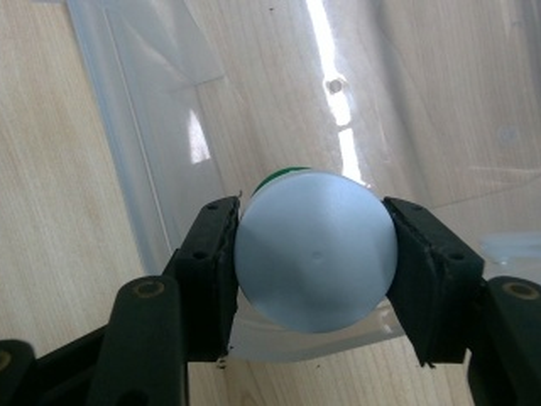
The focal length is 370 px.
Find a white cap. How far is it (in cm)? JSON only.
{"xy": [315, 246], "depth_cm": 8.2}
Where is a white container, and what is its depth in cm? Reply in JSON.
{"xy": [459, 102], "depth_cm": 18.4}
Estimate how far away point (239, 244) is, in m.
0.084
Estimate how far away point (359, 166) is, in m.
0.187
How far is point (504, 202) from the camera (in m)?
0.190
